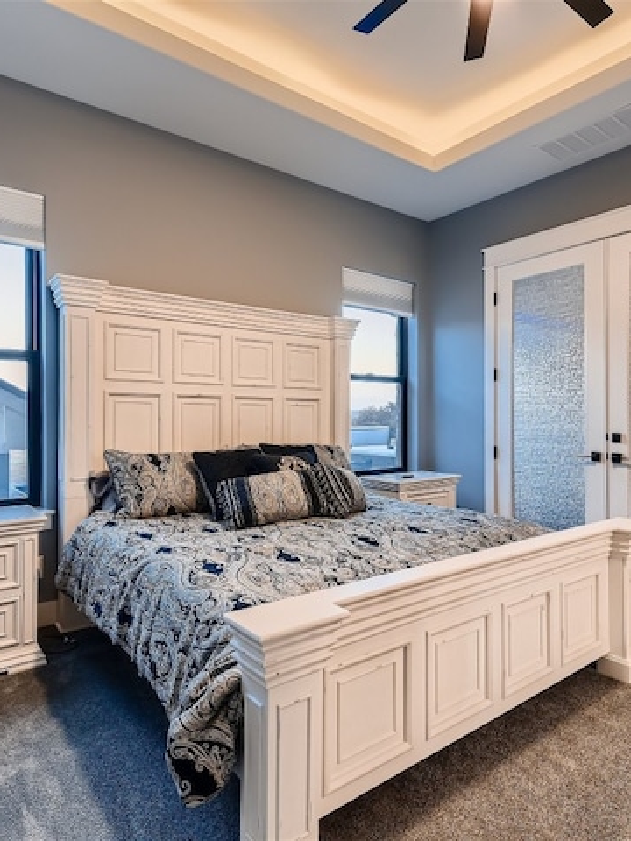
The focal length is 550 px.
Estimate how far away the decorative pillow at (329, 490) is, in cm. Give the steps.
Edges: (299, 471), (366, 509)
Physical size ~ 38.9 cm
Size in pixels = sqrt((366 - 299)**2 + (509 - 471)**2) = 77 px
Depth = focal length * physical size / size in pixels = 550 * 38.9 / 77 = 277.9 cm
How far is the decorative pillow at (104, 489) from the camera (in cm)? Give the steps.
Edges: (100, 471), (105, 511)
Physical size ~ 21.7 cm
Size in pixels = sqrt((105 - 100)**2 + (511 - 471)**2) = 40 px
Depth = focal length * physical size / size in pixels = 550 * 21.7 / 40 = 298.4 cm
